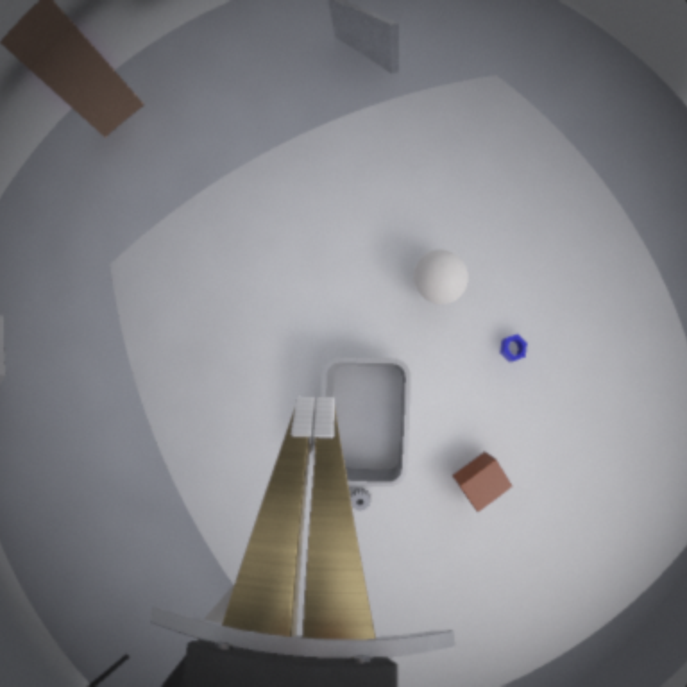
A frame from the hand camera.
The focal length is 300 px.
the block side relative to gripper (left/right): right
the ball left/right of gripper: right
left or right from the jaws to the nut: right
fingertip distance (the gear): 25.5 cm
